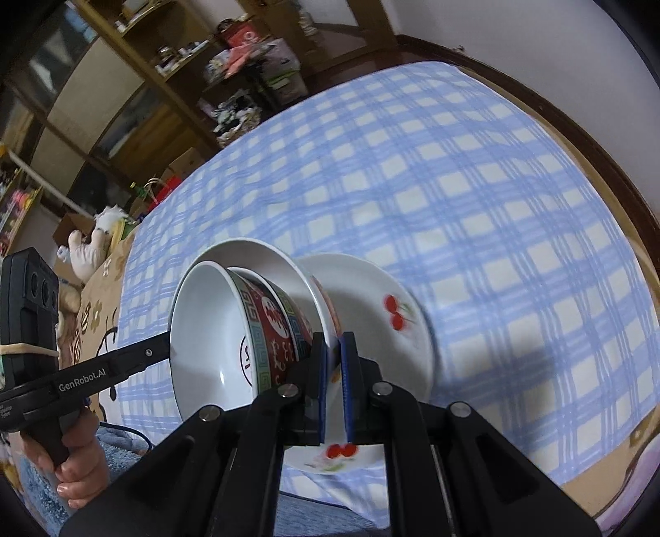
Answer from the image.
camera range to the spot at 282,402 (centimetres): 7.2
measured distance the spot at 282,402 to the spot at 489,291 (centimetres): 18.2
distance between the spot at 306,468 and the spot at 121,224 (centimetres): 121.0
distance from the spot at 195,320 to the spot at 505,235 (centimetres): 26.4
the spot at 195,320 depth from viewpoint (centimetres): 16.0
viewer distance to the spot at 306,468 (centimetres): 16.1
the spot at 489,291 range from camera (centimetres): 17.8
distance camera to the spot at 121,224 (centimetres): 85.0
